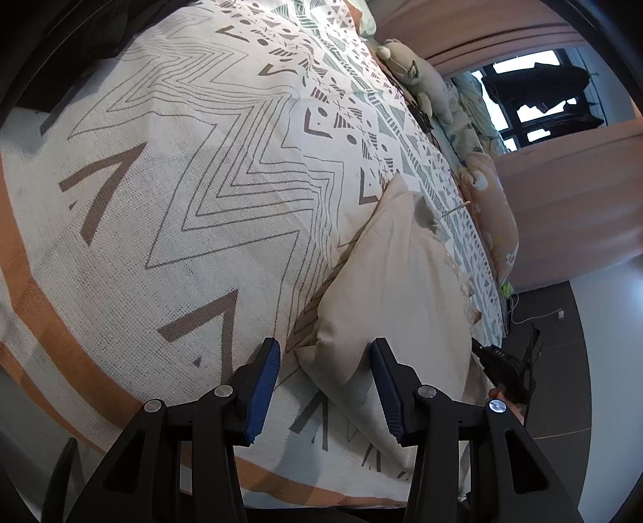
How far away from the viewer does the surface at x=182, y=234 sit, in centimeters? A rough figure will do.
around 9 centimeters
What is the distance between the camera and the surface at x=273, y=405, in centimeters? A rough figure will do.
around 11 centimeters
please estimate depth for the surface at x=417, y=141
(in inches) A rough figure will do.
around 21 inches
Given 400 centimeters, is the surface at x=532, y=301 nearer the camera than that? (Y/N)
Y
